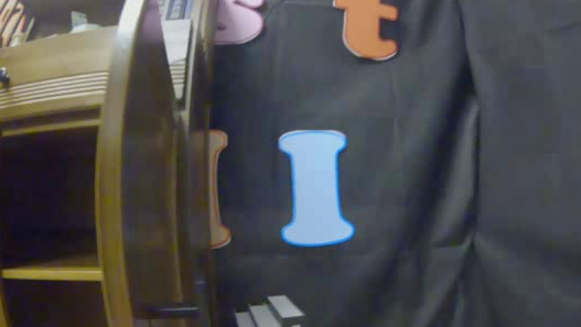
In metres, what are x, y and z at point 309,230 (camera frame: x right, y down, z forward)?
(0.043, 0.176, 0.803)

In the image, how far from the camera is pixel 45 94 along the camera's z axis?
0.39m

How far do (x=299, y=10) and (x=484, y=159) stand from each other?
0.71m

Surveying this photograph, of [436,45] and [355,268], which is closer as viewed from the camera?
[355,268]

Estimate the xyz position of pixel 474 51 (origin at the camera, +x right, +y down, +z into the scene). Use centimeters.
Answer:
(56.4, -43.1, 96.6)

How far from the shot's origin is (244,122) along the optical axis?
864 mm

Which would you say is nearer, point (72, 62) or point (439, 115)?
point (72, 62)

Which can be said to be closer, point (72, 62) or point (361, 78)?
point (72, 62)

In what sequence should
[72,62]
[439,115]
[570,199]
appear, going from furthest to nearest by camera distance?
[439,115], [570,199], [72,62]

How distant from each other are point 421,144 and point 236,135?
18.56 inches

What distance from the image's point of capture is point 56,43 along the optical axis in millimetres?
414

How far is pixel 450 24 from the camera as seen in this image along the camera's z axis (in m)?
1.02

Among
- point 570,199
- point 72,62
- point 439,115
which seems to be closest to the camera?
point 72,62

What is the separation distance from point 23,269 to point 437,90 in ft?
3.40

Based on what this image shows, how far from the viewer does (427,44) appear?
100.4 centimetres

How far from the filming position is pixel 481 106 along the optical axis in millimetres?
910

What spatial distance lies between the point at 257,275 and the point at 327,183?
11.74 inches

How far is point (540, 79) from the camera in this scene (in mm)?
725

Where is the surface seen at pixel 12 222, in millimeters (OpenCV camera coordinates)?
(-675, 121, 651)

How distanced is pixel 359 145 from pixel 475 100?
0.41m

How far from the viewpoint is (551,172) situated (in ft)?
2.17

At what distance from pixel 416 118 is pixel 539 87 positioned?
0.35 meters

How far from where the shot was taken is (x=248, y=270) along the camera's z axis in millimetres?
771
